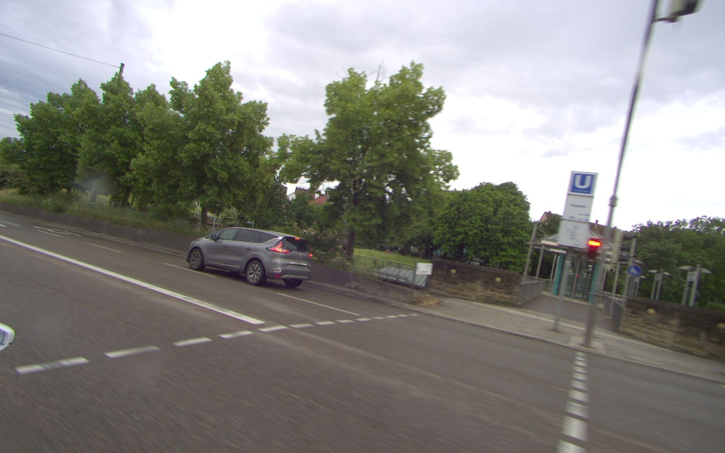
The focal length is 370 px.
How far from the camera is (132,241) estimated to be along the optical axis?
21556 mm

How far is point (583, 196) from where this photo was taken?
11101 millimetres

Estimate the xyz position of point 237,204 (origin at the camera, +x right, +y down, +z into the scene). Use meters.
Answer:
(-7.23, -1.74, 21.23)

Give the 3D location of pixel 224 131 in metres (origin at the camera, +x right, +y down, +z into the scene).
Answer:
(-7.84, -5.68, 20.97)

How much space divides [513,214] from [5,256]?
70.4m

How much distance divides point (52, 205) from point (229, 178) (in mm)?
19312

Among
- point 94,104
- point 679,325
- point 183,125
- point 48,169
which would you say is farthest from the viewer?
point 48,169

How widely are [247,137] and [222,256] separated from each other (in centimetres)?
1010

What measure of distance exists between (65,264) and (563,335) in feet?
44.9

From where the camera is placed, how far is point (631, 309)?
45.1ft

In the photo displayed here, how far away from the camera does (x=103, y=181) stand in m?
25.2

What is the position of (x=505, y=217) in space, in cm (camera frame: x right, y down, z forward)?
(2662, -349, 7047)

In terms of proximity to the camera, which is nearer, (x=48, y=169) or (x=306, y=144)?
(x=306, y=144)

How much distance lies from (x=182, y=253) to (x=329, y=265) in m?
8.37

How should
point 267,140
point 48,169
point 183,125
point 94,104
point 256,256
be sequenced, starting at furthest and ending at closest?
1. point 48,169
2. point 94,104
3. point 267,140
4. point 183,125
5. point 256,256

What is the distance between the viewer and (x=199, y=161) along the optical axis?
21.5 m

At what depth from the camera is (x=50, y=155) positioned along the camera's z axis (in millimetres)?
28942

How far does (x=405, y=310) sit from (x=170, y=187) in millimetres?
16476

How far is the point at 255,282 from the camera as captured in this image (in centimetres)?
1191

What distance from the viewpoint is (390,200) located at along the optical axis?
15671 millimetres

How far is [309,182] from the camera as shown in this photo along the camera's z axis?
14846mm

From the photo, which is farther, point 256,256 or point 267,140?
point 267,140

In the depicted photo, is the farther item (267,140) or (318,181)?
(267,140)
